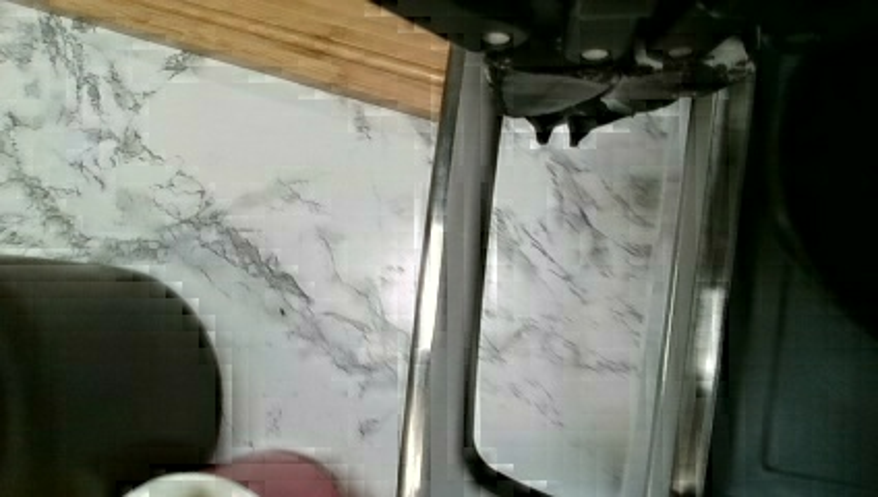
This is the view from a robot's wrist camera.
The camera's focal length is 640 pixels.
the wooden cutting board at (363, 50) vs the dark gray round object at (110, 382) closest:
The dark gray round object
